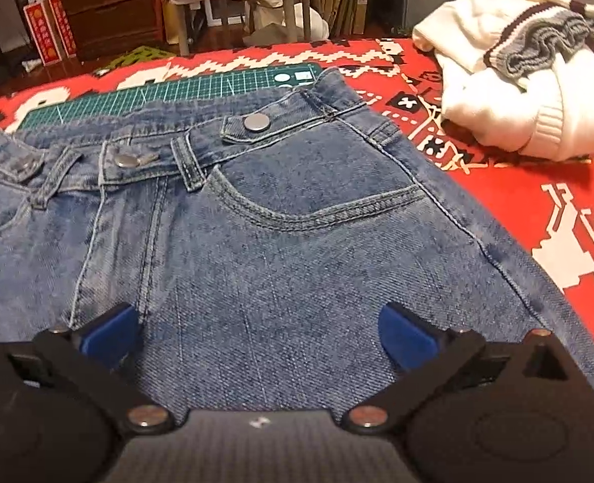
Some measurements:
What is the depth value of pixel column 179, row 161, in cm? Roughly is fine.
21 centimeters

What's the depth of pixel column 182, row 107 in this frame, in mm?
264 millimeters

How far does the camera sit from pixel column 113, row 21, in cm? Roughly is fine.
137 centimeters

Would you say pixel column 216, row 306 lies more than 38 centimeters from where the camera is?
no

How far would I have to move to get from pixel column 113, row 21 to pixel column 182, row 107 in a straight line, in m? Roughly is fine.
1.62 meters

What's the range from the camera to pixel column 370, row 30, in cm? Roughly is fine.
150 centimeters

